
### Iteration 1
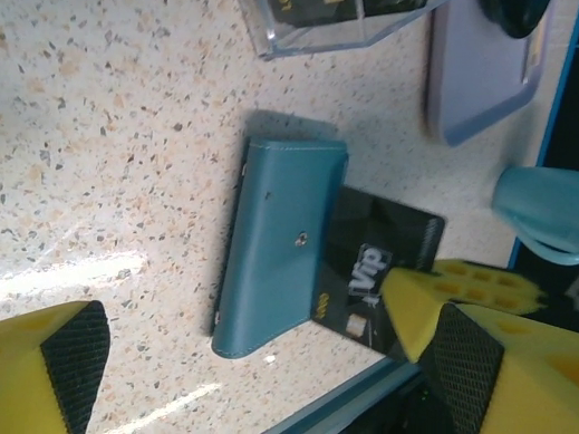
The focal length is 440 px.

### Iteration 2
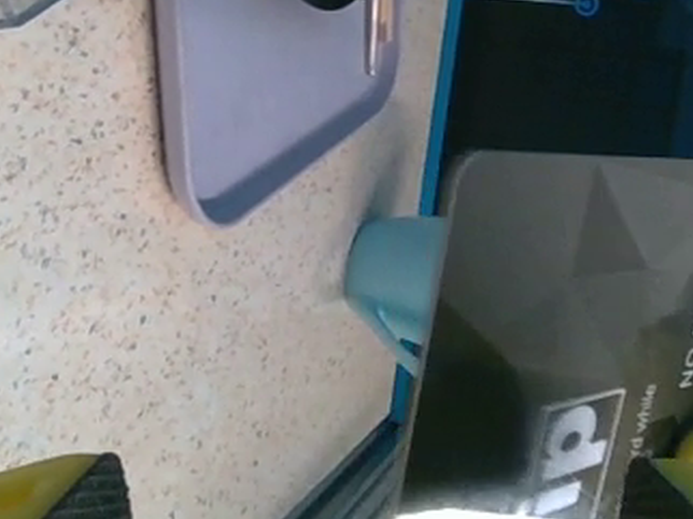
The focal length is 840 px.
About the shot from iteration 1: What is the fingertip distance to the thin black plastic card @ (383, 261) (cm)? Roughly 13.8 cm.
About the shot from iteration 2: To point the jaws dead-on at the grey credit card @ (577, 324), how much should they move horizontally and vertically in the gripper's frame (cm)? 2.4 cm right, then 1.5 cm up.
